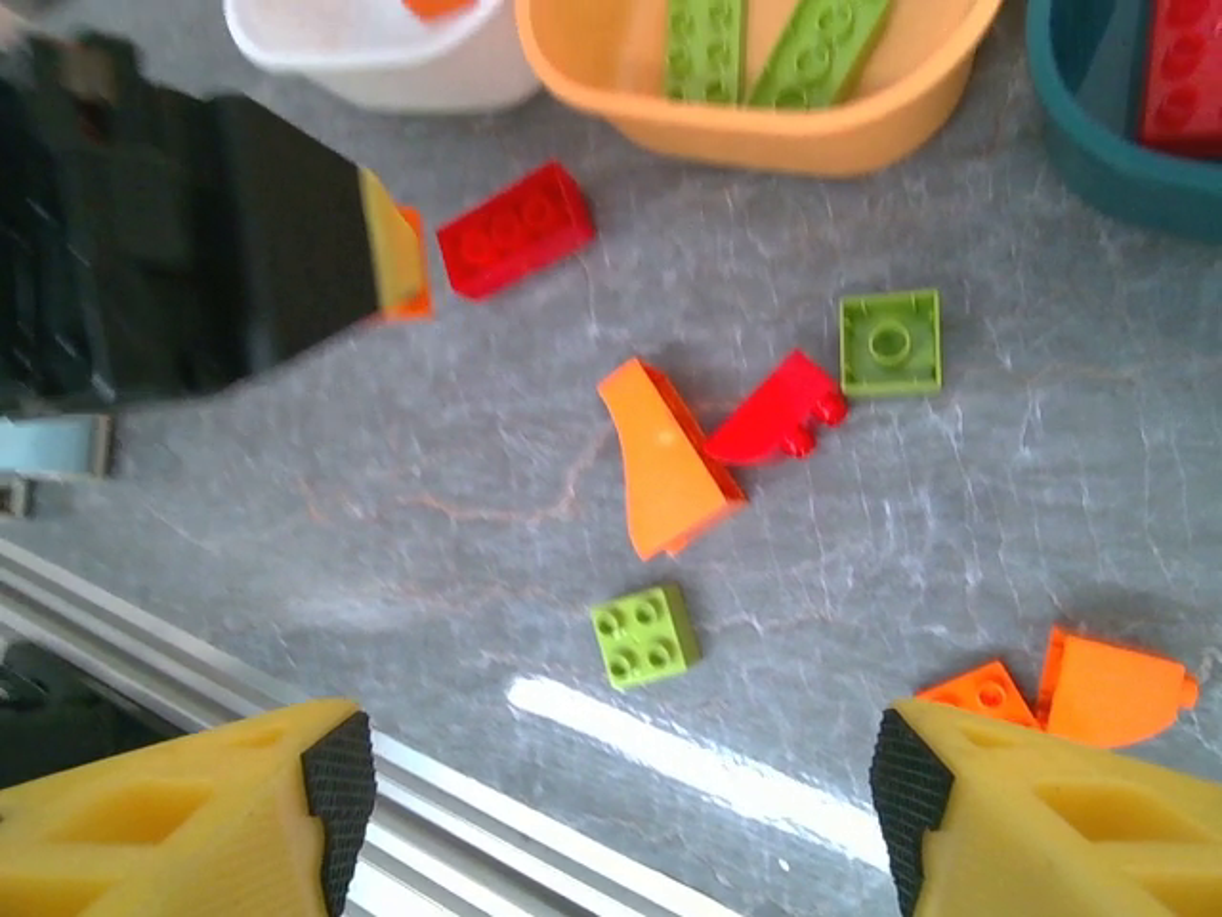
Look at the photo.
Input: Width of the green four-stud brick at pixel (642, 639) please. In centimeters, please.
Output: 4 cm
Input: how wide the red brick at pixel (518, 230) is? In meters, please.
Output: 0.04 m
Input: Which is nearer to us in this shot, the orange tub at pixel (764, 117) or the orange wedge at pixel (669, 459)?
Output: The orange tub
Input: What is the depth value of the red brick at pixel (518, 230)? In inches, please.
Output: 12 in
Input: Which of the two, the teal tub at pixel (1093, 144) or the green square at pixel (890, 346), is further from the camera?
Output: The green square
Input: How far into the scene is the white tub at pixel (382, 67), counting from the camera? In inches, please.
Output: 12 in
